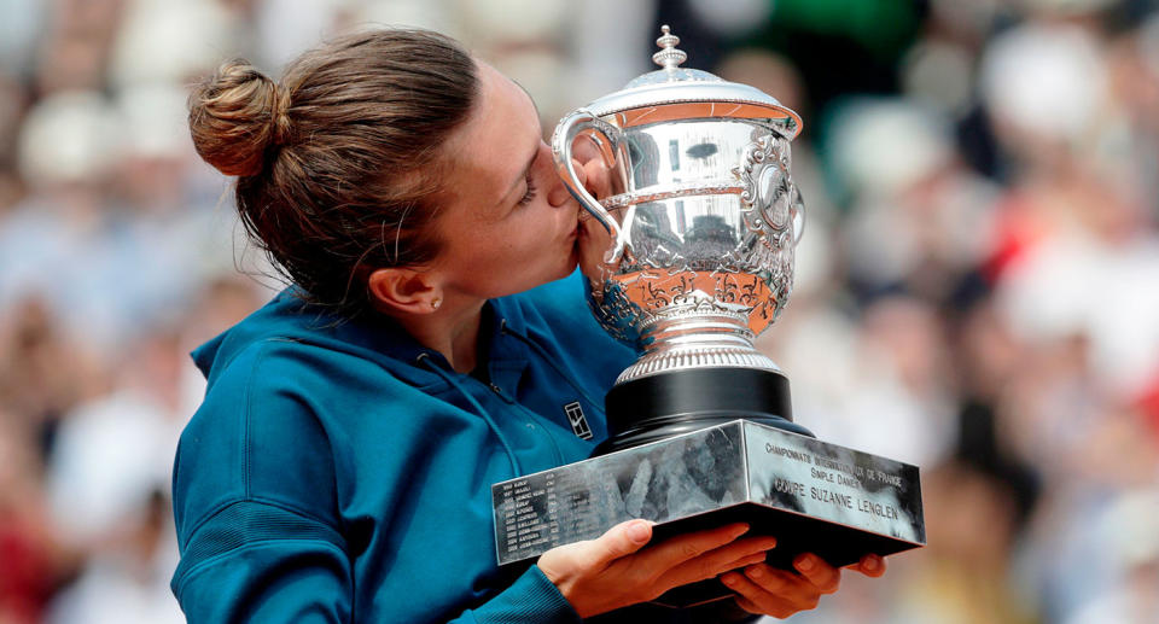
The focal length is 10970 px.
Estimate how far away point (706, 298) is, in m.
6.417
